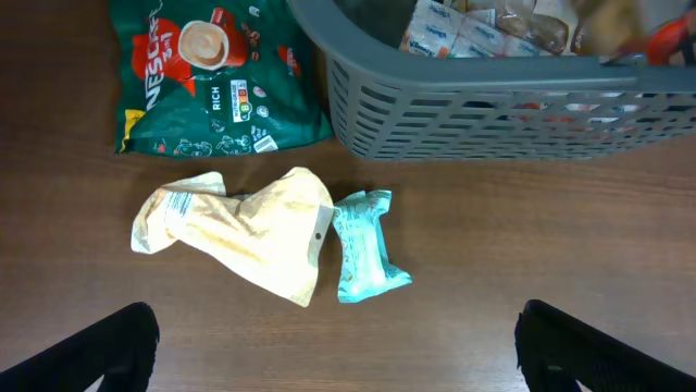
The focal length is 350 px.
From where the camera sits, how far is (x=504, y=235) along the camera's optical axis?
44.3 cm

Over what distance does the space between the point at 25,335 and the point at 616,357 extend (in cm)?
50.6

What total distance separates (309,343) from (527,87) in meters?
0.339

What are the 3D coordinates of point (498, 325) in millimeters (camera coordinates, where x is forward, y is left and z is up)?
(419, -178, -153)

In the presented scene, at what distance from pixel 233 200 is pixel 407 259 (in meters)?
0.214

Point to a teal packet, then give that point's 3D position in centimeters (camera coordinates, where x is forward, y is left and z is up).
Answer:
(364, 245), at (37.7, -1.6, -5.2)

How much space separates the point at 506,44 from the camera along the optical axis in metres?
0.383

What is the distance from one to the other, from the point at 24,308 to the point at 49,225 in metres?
0.089

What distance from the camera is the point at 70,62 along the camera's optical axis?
432 mm

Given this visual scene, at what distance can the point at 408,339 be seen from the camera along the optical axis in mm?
406

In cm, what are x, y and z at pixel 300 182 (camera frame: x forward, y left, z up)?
(38.5, 5.3, 1.6)

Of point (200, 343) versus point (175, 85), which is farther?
point (200, 343)

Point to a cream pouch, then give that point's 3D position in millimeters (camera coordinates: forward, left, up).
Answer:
(245, 231), at (382, 113, -37)

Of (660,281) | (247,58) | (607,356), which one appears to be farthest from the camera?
(660,281)

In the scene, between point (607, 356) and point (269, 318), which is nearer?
point (607, 356)

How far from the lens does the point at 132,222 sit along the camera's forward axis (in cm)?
40.1

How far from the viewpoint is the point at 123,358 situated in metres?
0.080

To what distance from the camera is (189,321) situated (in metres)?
0.386

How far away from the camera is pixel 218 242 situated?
0.383 m
